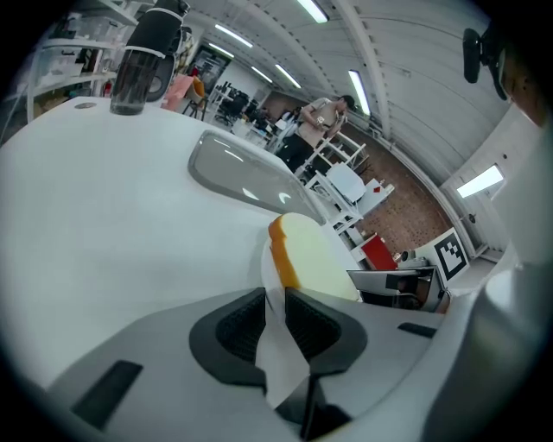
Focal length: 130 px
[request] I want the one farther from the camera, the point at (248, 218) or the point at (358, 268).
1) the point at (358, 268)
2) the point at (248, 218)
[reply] 1
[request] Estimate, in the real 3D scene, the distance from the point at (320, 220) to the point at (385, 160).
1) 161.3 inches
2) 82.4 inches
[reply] 1
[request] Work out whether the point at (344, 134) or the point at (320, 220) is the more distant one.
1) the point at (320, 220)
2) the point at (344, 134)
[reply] 2
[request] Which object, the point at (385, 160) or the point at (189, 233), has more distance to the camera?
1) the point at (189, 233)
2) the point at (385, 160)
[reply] 2
